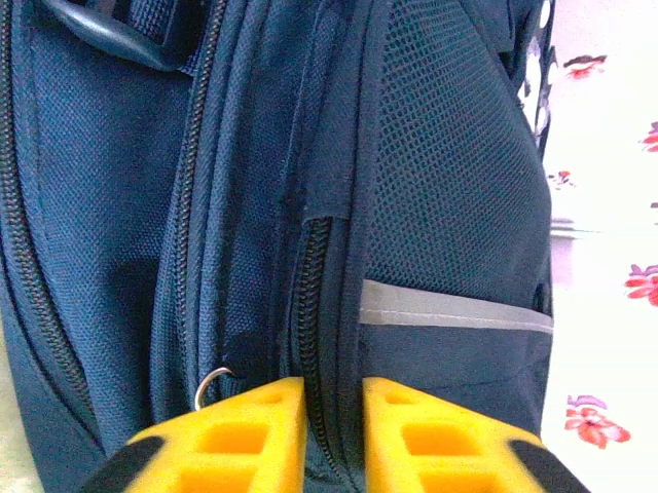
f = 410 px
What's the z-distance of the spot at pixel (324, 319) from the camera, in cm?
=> 9.0
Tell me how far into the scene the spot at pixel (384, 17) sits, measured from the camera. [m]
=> 0.094
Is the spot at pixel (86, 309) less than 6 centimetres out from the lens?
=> no
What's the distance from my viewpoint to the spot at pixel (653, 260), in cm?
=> 75.0
